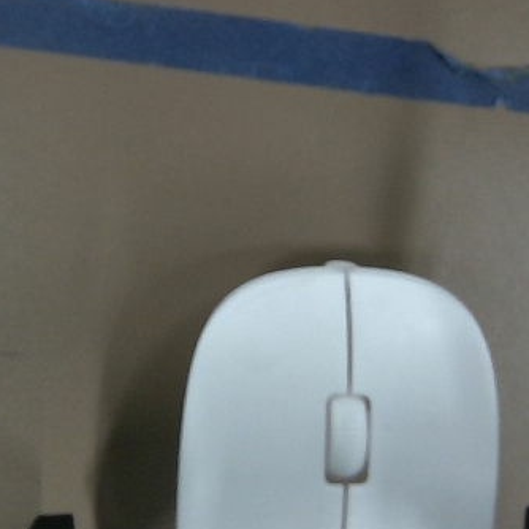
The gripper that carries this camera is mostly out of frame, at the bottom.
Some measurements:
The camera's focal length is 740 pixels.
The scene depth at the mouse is 5 in.
